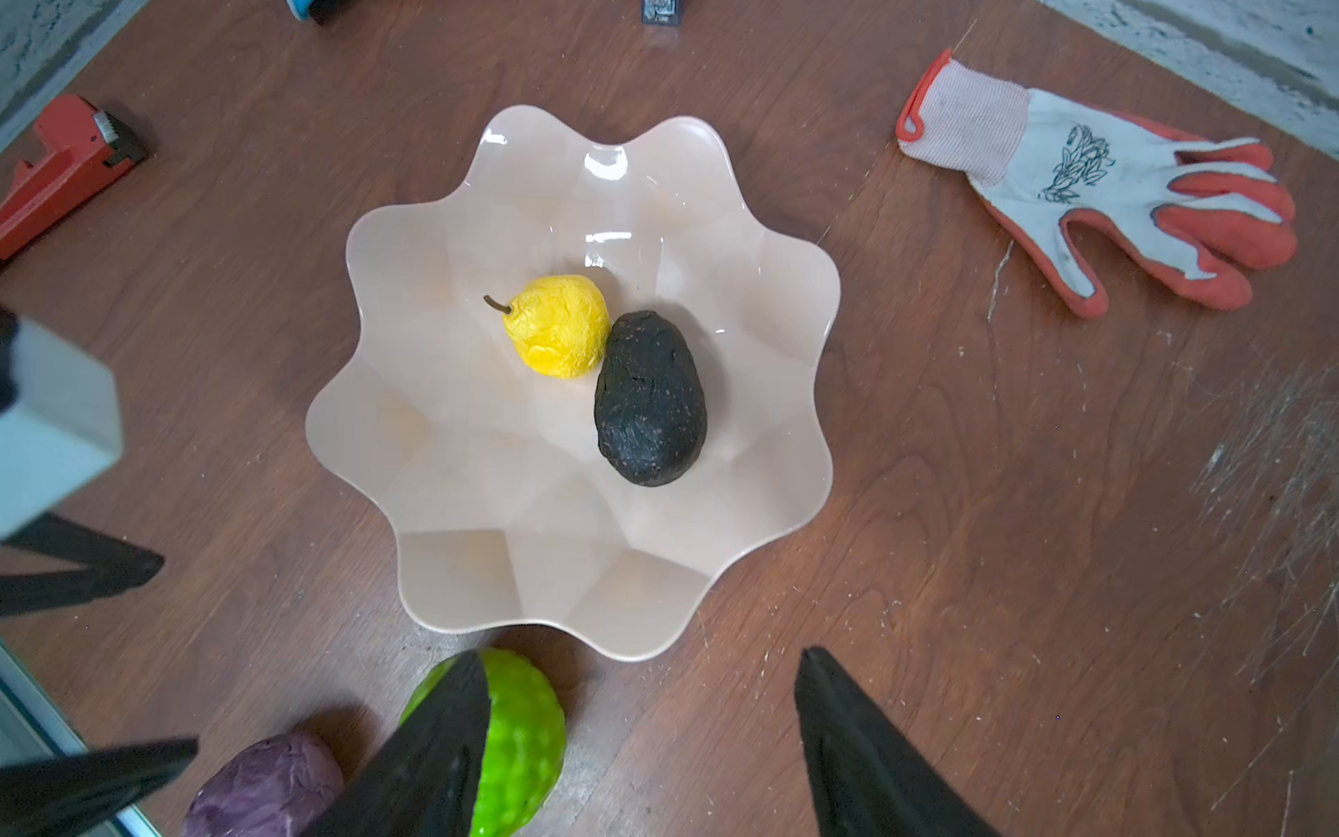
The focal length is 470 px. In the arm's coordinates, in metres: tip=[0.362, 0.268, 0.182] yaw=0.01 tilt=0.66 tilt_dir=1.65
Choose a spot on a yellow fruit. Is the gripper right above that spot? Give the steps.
Yellow fruit: at (555, 321)
Spot straight below the gripper: (654, 579)
Offset right in the image ≈ -0.050 m
Offset up in the image ≈ 0.120 m
Image right, in the arm's axes = (cos(yaw), sin(yaw)) = (cos(0.01), sin(0.01)) = (1.000, 0.010)
Image up, in the arm's axes = (-sin(yaw), cos(yaw)) = (-0.010, 1.000)
Move = offset right × image right + offset up × image up = -0.050 × (1.000, 0.010) + 0.120 × (-0.010, 1.000) = (-0.051, 0.119) m
New position = tip + move = (0.362, 0.268) + (-0.051, 0.119) = (0.311, 0.387) m
Distance to move = √((-0.051)² + 0.119²) = 0.129 m
Lined up (within 0.02 m)? 0.129 ≥ 0.02, so no
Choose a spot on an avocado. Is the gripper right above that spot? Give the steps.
Avocado: at (648, 388)
Spot straight below the gripper: (654, 579)
Offset right in the image ≈ -0.002 m
Offset up in the image ≈ 0.083 m
Image right, in the arm's axes = (cos(yaw), sin(yaw)) = (cos(0.01), sin(0.01)) = (1.000, 0.010)
Image up, in the arm's axes = (-sin(yaw), cos(yaw)) = (-0.010, 1.000)
Move = offset right × image right + offset up × image up = -0.002 × (1.000, 0.010) + 0.083 × (-0.010, 1.000) = (-0.003, 0.083) m
New position = tip + move = (0.362, 0.268) + (-0.003, 0.083) = (0.359, 0.351) m
Distance to move = √((-0.003)² + 0.083²) = 0.083 m
Lined up (within 0.02 m)? 0.083 ≥ 0.02, so no
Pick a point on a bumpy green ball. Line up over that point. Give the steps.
Bumpy green ball: at (527, 730)
Spot straight below the gripper: (654, 579)
Offset right in the image ≈ -0.057 m
Offset up in the image ≈ -0.058 m
Image right, in the arm's axes = (cos(yaw), sin(yaw)) = (cos(0.01), sin(0.01)) = (1.000, 0.010)
Image up, in the arm's axes = (-sin(yaw), cos(yaw)) = (-0.010, 1.000)
Move = offset right × image right + offset up × image up = -0.057 × (1.000, 0.010) + (-0.058) × (-0.010, 1.000) = (-0.056, -0.059) m
New position = tip + move = (0.362, 0.268) + (-0.056, -0.059) = (0.306, 0.209) m
Distance to move = √((-0.056)² + (-0.059)²) = 0.081 m
Lined up before moving (within 0.02 m)? 0.081 ≥ 0.02, so no
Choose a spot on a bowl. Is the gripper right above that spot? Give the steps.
Bowl: at (462, 440)
Spot straight below the gripper: (654, 579)
Offset right in the image ≈ -0.108 m
Offset up in the image ≈ 0.066 m
Image right, in the arm's axes = (cos(yaw), sin(yaw)) = (cos(0.01), sin(0.01)) = (1.000, 0.010)
Image up, in the arm's axes = (-sin(yaw), cos(yaw)) = (-0.010, 1.000)
Move = offset right × image right + offset up × image up = -0.108 × (1.000, 0.010) + 0.066 × (-0.010, 1.000) = (-0.109, 0.065) m
New position = tip + move = (0.362, 0.268) + (-0.109, 0.065) = (0.253, 0.333) m
Distance to move = √((-0.109)² + 0.065²) = 0.127 m
Lined up (within 0.02 m)? 0.127 ≥ 0.02, so no
